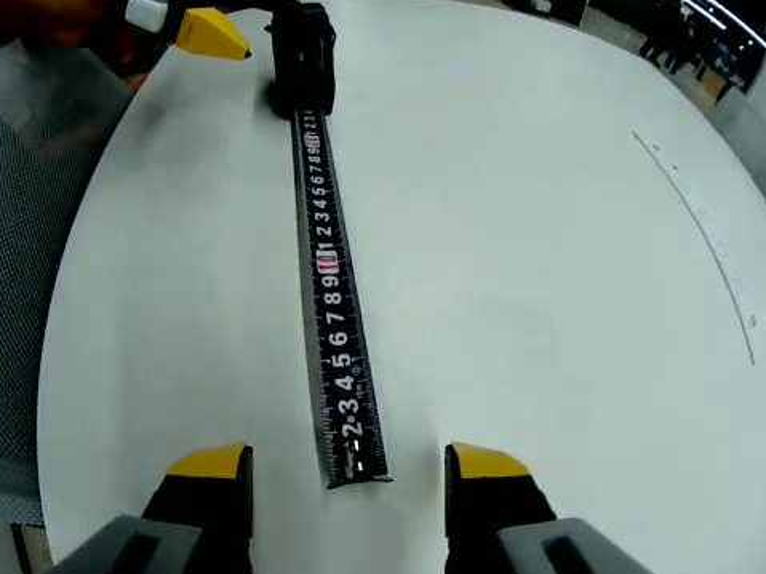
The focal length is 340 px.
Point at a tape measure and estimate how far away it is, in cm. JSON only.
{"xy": [351, 438], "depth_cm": 12.7}
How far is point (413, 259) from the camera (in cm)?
18.2
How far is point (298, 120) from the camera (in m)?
0.23
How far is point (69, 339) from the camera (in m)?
0.16
